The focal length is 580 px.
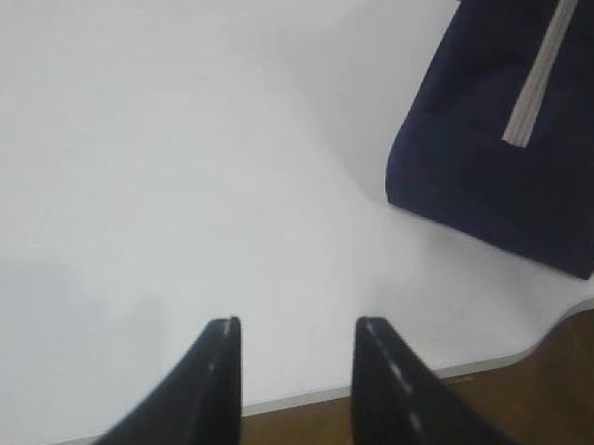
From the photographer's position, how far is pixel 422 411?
0.083m

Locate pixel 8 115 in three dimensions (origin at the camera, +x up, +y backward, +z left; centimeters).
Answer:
(9.1, -49.3, 24.5)

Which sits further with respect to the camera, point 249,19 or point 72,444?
point 249,19

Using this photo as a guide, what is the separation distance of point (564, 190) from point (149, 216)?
27.1cm

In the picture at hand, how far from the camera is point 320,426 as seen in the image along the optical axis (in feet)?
1.160

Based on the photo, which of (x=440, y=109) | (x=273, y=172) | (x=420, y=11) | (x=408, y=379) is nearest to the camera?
(x=408, y=379)

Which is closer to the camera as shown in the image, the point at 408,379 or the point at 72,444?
the point at 408,379

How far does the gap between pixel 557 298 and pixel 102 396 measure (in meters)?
0.282

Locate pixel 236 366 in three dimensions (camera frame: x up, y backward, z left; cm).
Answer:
(-2.7, -11.0, 1.1)

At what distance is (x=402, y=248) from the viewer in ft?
1.291

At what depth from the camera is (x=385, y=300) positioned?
372mm

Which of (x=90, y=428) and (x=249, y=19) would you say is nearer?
(x=90, y=428)

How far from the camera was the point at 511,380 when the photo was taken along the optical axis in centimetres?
36.3

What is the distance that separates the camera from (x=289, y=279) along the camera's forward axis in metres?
0.385

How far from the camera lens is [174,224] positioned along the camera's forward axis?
415 millimetres

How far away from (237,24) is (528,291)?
1.158 ft

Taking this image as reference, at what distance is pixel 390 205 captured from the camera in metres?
0.415

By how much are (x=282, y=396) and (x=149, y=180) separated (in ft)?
0.641

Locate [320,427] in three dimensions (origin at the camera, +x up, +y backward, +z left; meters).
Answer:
(-0.123, -0.355, -0.014)

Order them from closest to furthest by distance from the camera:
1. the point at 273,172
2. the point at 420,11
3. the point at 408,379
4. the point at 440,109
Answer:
the point at 408,379
the point at 440,109
the point at 273,172
the point at 420,11

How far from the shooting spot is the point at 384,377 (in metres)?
0.092

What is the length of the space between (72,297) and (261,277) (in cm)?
12.6

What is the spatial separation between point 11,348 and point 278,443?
0.177 meters
